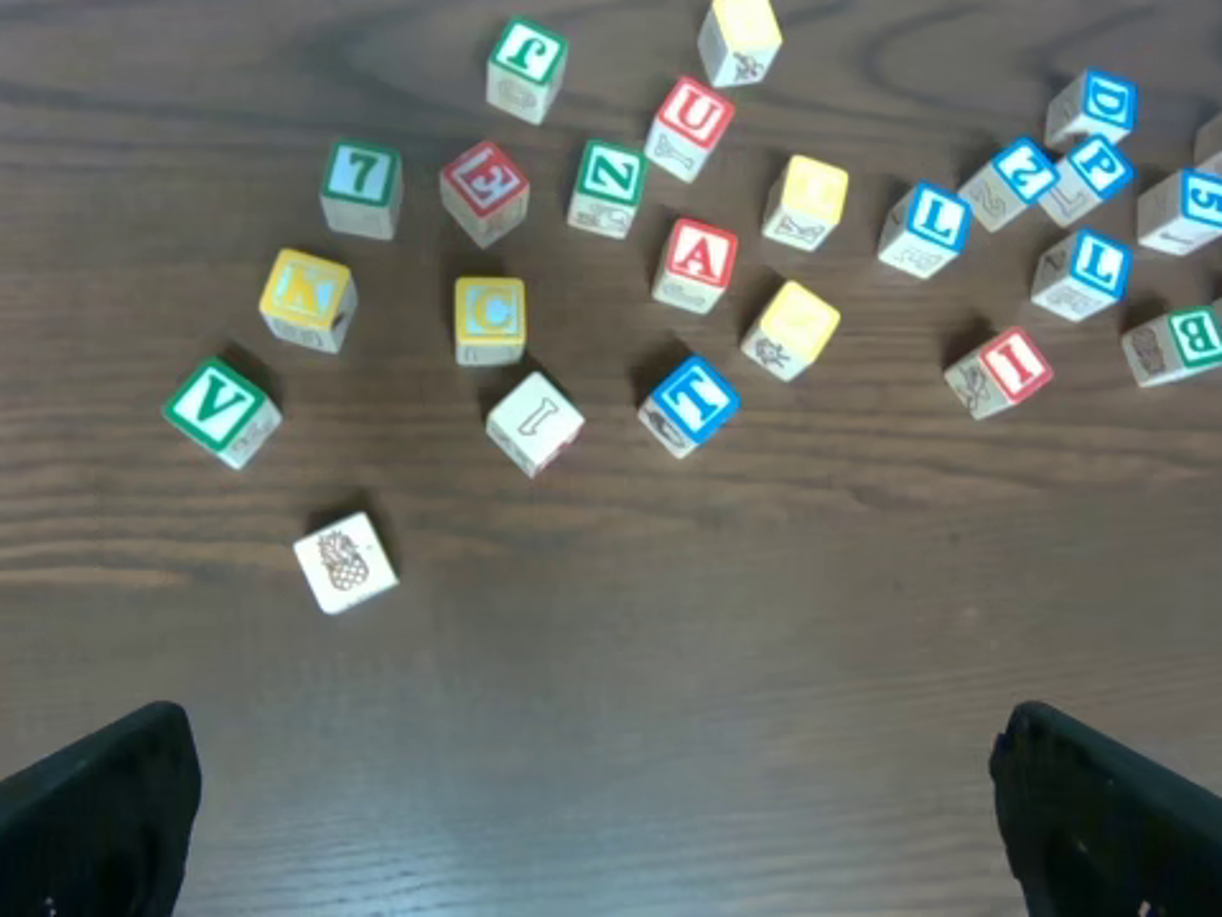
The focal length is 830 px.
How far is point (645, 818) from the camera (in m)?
0.35
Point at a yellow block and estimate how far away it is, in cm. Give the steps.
Location: (309, 281)
Edges: (268, 278), (338, 301)
Apparent span = sqrt((338 - 268)**2 + (301 - 278)**2) = 74 px
True span ~ 3.0 cm
Depth = focal length * true span / apparent span = 830 * 3.0 / 74 = 33.6 cm
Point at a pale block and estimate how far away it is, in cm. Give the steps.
Location: (535, 421)
Edges: (505, 452), (561, 396)
Apparent span = sqrt((561 - 505)**2 + (452 - 396)**2) = 79 px
True span ~ 3.4 cm
Depth = focal length * true span / apparent span = 830 * 3.4 / 79 = 35.7 cm
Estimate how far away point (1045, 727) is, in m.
0.09
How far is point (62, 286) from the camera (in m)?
0.36
